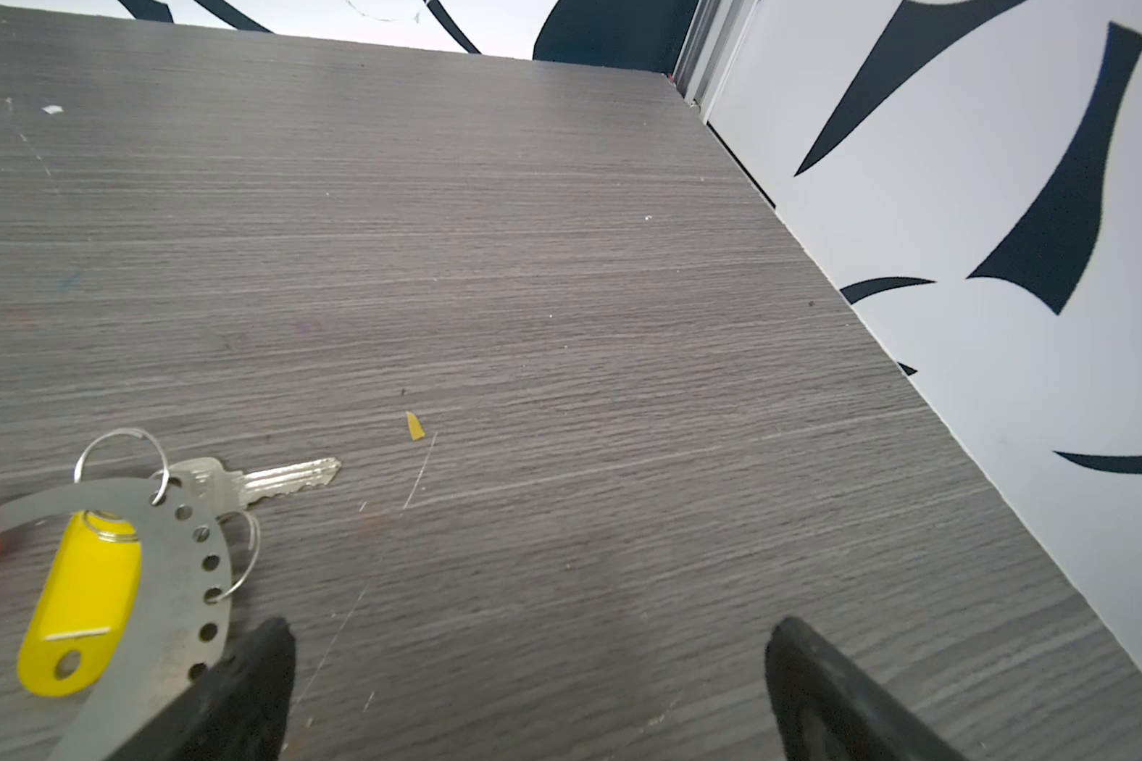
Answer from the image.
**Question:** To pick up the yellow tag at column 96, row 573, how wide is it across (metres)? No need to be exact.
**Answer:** The yellow tag at column 96, row 573 is approximately 0.02m in width.

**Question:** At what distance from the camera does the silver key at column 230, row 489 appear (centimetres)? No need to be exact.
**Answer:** The distance between the lens and the silver key at column 230, row 489 is 15cm.

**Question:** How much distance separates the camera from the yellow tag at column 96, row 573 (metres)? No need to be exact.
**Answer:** From the viewpoint of this photo, the yellow tag at column 96, row 573 is 0.13m away.

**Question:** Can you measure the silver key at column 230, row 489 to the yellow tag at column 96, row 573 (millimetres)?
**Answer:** The real-world distance between the silver key at column 230, row 489 and the yellow tag at column 96, row 573 is approximately 35mm.

